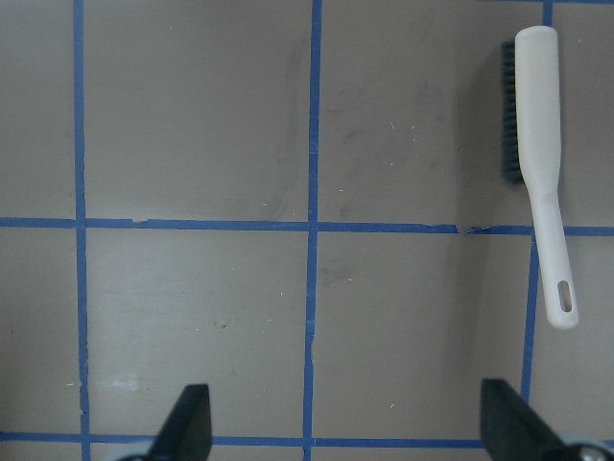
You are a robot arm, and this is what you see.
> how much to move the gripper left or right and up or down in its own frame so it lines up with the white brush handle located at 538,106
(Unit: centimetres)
It's 20 centimetres to the right and 15 centimetres up.
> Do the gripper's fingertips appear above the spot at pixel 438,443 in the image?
Yes.
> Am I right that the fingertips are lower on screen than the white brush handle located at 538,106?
Yes.
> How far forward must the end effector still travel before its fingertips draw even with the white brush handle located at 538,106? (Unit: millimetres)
I'd say 267 millimetres.
